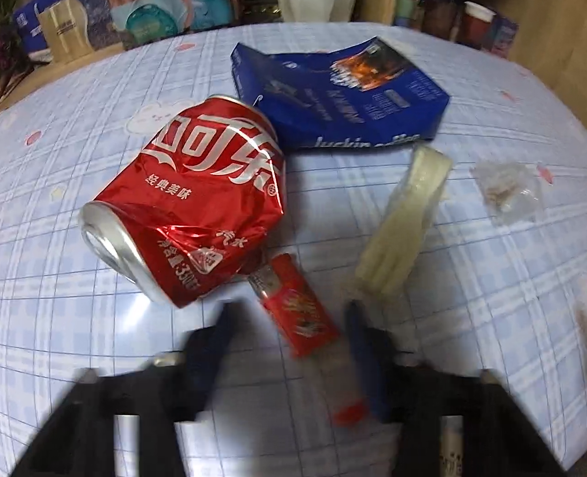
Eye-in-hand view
- I need to know: is the surface at (414, 216) nearer the camera than the surface at (292, 25) is?
- yep
- Between the surface at (414, 216) and the surface at (336, 349), how far is it?
- ~80 mm
- Less than 180 mm between the lens and the surface at (225, 374)?
- yep
- What's the 3D distance the surface at (408, 386) to the surface at (231, 81)?
- ~269 mm
- Where along the depth axis is the surface at (231, 81), counting from the camera?
- ~234 mm
- Find the real distance, not the image one, between the surface at (393, 446) and the surface at (292, 25).
- ~467 mm
